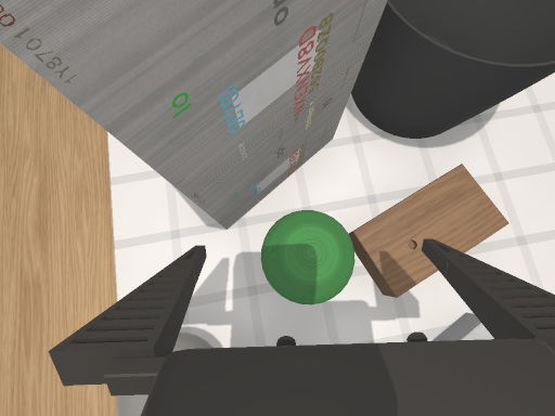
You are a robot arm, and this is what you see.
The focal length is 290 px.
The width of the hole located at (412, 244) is 0.7 cm.
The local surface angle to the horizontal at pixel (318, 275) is 25°.
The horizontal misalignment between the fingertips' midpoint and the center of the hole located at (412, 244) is 8.1 cm.
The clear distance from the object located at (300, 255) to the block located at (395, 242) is 0.6 cm.
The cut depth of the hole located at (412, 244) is 0.4 cm.
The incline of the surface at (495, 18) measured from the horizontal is 81°.
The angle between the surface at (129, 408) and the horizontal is 26°.
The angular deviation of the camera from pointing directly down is 13°.
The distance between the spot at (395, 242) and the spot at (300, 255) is 8.2 cm.
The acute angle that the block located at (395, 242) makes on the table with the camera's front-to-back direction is 61°.
